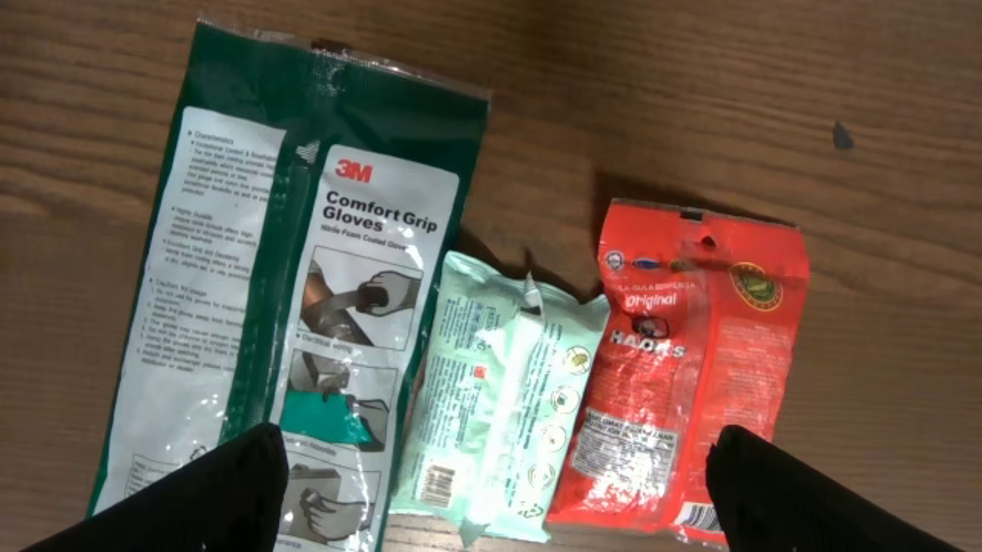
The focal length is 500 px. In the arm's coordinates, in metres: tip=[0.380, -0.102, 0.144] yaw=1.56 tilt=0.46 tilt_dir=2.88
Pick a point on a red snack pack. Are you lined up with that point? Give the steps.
Red snack pack: pixel (703, 270)
Spot straight below the gripper: (456, 348)
Offset right in the image ≈ 0.114 m
Offset up in the image ≈ 0.036 m
Image right, in the arm's axes = (cos(yaw), sin(yaw)) = (cos(1.56), sin(1.56)) = (0.011, 1.000)
Image up, in the arm's axes = (-sin(yaw), cos(yaw)) = (-1.000, 0.011)
Move = offset right * image right + offset up * image up = 0.114 * (0.011, 1.000) + 0.036 * (-1.000, 0.011) = (-0.035, 0.114) m
New position = tip + move = (0.380, -0.102) + (-0.035, 0.114) = (0.345, 0.012) m
Length of the move = sqrt((-0.035)^2 + 0.114^2) = 0.119 m
Lined up (within 0.02 m)? 0.119 >= 0.02, so no
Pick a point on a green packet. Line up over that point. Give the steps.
Green packet: pixel (516, 335)
Spot straight below the gripper: (456, 348)
Offset right in the image ≈ 0.027 m
Offset up in the image ≈ 0.006 m
Image right, in the arm's axes = (cos(yaw), sin(yaw)) = (cos(1.56), sin(1.56)) = (0.011, 1.000)
Image up, in the arm's axes = (-sin(yaw), cos(yaw)) = (-1.000, 0.011)
Move = offset right * image right + offset up * image up = 0.027 * (0.011, 1.000) + 0.006 * (-1.000, 0.011) = (-0.006, 0.027) m
New position = tip + move = (0.380, -0.102) + (-0.006, 0.027) = (0.374, -0.075) m
Length of the move = sqrt((-0.006)^2 + 0.027^2) = 0.028 m
Lined up before moving (within 0.02 m)? 0.028 >= 0.02, so no
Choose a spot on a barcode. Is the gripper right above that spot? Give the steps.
Barcode: pixel (438, 482)
Spot straight below the gripper: (456, 348)
Offset right in the image ≈ -0.008 m
Offset up in the image ≈ -0.062 m
Image right, in the arm's axes = (cos(yaw), sin(yaw)) = (cos(1.56), sin(1.56)) = (0.011, 1.000)
Image up, in the arm's axes = (-sin(yaw), cos(yaw)) = (-1.000, 0.011)
Move = offset right * image right + offset up * image up = -0.008 * (0.011, 1.000) + (-0.062) * (-1.000, 0.011) = (0.062, -0.009) m
New position = tip + move = (0.380, -0.102) + (0.062, -0.009) = (0.442, -0.111) m
Length of the move = sqrt(0.062^2 + (-0.009)^2) = 0.063 m
Lined up (within 0.02 m)? 0.063 >= 0.02, so no
